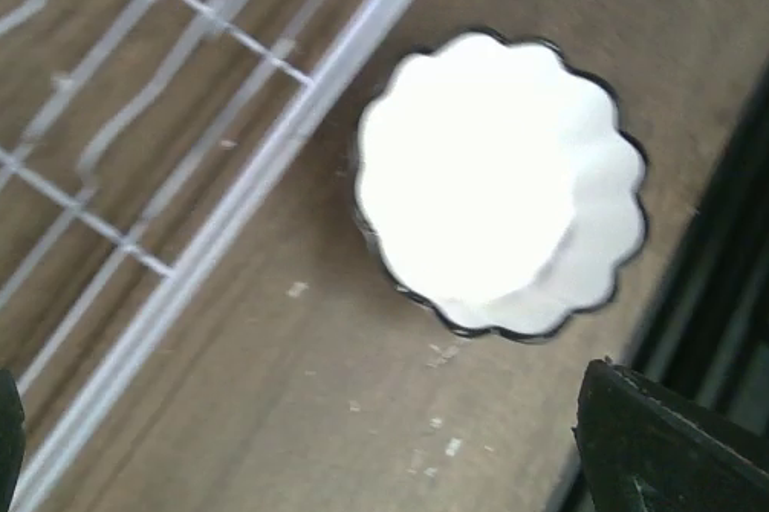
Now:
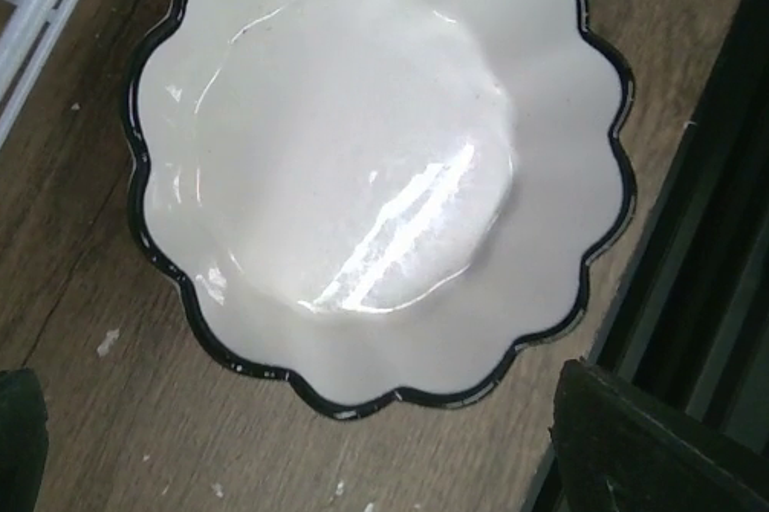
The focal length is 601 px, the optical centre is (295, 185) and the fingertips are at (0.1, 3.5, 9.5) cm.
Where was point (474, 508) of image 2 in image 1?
[530, 459]
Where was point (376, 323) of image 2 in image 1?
[476, 305]
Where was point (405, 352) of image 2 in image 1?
[496, 316]
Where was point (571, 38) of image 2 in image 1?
[610, 134]
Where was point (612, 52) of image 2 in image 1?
[636, 142]
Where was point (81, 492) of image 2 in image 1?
[265, 388]
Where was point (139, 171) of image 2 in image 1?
[357, 169]
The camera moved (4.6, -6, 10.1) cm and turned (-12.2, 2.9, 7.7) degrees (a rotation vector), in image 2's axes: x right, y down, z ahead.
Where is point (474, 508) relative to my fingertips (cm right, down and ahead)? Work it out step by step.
Same point in image 1: (530, 459)
Lens distortion: small
Without the rotation = (530, 459) rotated by (12.2, -2.9, -7.7) degrees = (505, 285)
Disparity in y = 285 - 508 = -223 px
Pixels from centre = 285 - 185 = 100 px
Depth = (focal length * move down - pixels from centre * move ahead) / disparity = (601 * (-6) - 100 * 10.1) / (-223) = (-3606 - 1010) / (-223) = -4616 / (-223) = 20.7 cm
Right of the camera ~ 6.3 cm
Down from the camera ~ 11.3 cm
Offset = (right, down, depth) - fingertips = (6.3, 11.3, 20.7) - (0.1, 3.5, 9.5) = (6.2, 7.8, 11.2) cm
Would the fingertips close on that exact spot? no
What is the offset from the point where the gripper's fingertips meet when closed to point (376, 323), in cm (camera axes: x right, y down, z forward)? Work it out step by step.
Same point in image 1: (476, 305)
Lens distortion: small
Without the rotation = (476, 305) rotated by (12.2, -2.9, -7.7) degrees = (446, 153)
Disparity in y = 153 - 323 = -170 px
Pixels from centre = 153 - 185 = -32 px
Depth = (focal length * move down - pixels from centre * move ahead) / disparity = (601 * (-6) - (-32) * 10.1) / (-170) = (-3606 - (-323.2)) / (-170) = -3282.8 / (-170) = 19.3 cm
Right of the camera = (x - centre x) * depth / focal length = (376 - 295) * 19.3 / 601 = 2.6 cm
Down from the camera = (y - centre y) * depth / focal length = (323 - 185) * 19.3 / 601 = 4.4 cm
Offset = (right, down, depth) - fingertips = (2.6, 4.4, 19.3) - (0.1, 3.5, 9.5) = (2.5, 0.9, 9.8) cm
Would the fingertips close on that exact spot? no
